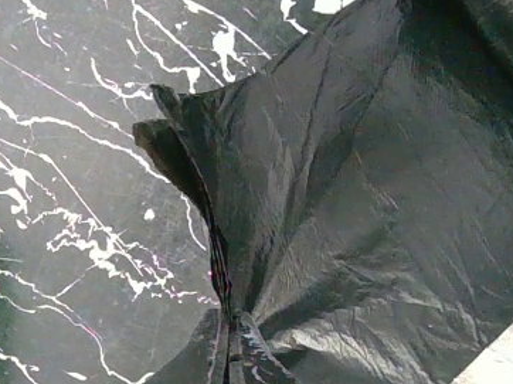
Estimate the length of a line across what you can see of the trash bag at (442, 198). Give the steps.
Real size ≈ 13.8 cm
Edges: (346, 9), (507, 326)
Size in the image = sqrt((507 - 346)^2 + (326 - 9)^2) = 356 px
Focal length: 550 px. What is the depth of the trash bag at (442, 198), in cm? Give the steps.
Depth = focal length * real size / size in the image = 550 * 13.8 / 356 = 21.3 cm
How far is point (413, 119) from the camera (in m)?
0.20
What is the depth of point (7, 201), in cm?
28.6
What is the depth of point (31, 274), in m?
0.29
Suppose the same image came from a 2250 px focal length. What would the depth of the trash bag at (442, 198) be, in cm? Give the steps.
Depth = focal length * real size / size in the image = 2250 * 13.8 / 356 = 87.2 cm
